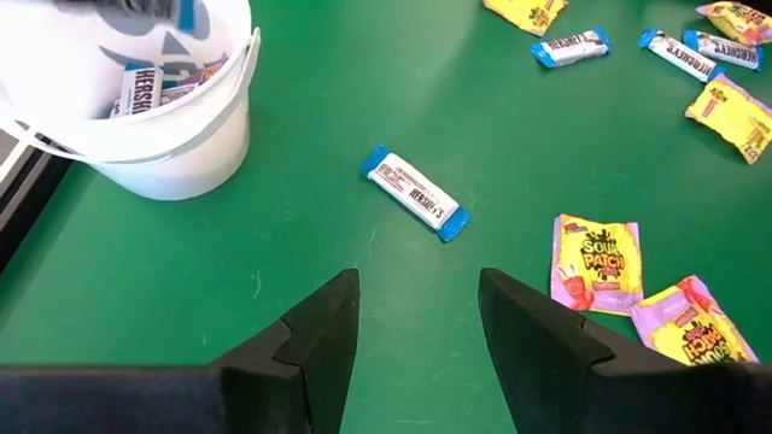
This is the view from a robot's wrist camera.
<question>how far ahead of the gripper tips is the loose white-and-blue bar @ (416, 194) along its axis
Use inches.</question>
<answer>About 8 in.</answer>
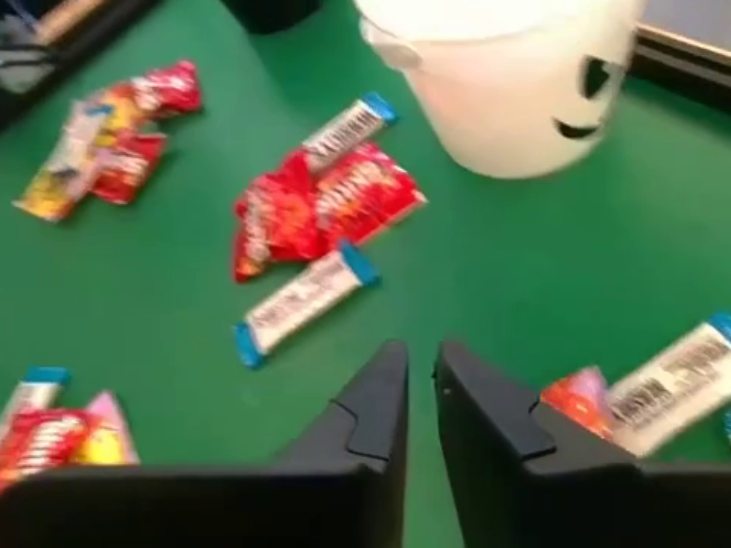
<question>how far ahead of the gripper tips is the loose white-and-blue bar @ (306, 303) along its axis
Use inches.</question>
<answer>About 7 in.</answer>
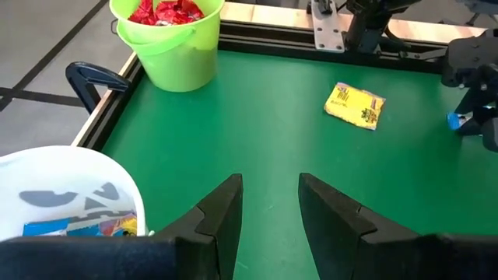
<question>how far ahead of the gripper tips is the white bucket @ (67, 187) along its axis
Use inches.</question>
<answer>About 4 in.</answer>
